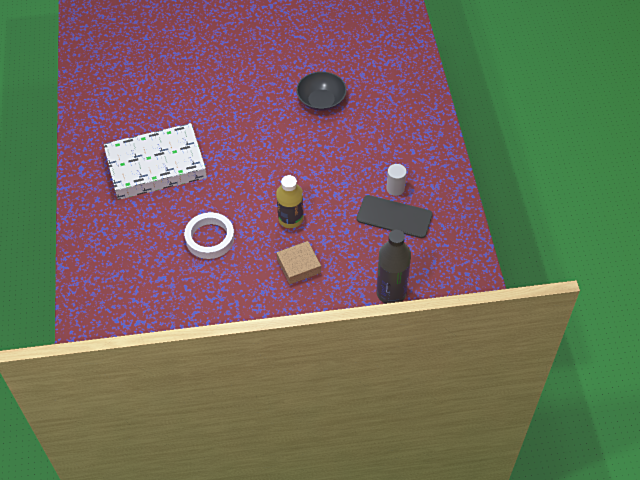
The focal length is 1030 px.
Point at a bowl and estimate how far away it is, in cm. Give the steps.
Pixel: (321, 90)
Endpoints: (300, 80), (341, 100)
Apparent size = √((341 − 300)² + (100 − 80)²) = 46 px
Real size ≈ 10.7 cm
Depth = focal length × real size ÷ apparent size = 1030 × 10.7 ÷ 46 = 239.6 cm
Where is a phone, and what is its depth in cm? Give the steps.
Pixel: (394, 216)
Endpoints: (360, 207), (428, 225)
Apparent size = √((428 − 360)² + (225 − 207)²) = 70 px
Real size ≈ 14.9 cm
Depth = focal length × real size ÷ apparent size = 1030 × 14.9 ÷ 70 = 219.2 cm
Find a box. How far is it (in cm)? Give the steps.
Pixel: (299, 262)
Endpoints: (282, 268), (315, 256)
Apparent size = √((315 − 282)² + (268 − 256)²) = 35 px
Real size ≈ 7.4 cm
Depth = focal length × real size ÷ apparent size = 1030 × 7.4 ÷ 35 = 217.8 cm
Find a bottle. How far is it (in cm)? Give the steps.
Pixel: (393, 269)
Endpoints: (378, 265), (409, 268)
Apparent size = √((409 − 378)² + (268 − 265)²) = 31 px
Real size ≈ 6.1 cm
Depth = focal length × real size ÷ apparent size = 1030 × 6.1 ÷ 31 = 202.7 cm
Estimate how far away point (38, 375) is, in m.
1.639
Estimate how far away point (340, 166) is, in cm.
227.2
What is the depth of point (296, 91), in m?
2.354
